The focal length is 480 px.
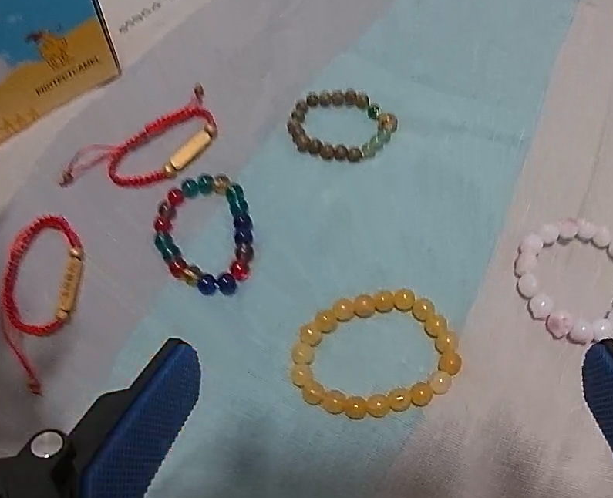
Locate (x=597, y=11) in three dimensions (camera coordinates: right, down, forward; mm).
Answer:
(268, -227, 346)

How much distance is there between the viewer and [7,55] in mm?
256

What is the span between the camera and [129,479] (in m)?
0.080

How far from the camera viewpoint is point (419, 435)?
0.617 ft

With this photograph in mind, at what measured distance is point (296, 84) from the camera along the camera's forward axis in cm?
30.2

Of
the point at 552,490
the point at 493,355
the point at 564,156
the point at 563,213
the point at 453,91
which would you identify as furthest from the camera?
the point at 453,91

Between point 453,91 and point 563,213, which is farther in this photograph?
point 453,91

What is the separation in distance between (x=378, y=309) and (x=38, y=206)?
218 millimetres

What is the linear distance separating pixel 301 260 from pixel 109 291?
0.105m

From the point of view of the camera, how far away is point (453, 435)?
0.186 metres

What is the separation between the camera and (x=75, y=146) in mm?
289

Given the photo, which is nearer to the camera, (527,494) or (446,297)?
(527,494)

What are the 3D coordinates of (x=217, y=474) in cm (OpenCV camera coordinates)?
(-4.3, 9.9, 19.1)

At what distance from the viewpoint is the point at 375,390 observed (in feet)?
0.655

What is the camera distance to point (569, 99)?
0.282 meters

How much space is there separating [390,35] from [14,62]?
27.8 centimetres

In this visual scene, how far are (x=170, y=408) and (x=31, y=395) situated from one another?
0.165 m
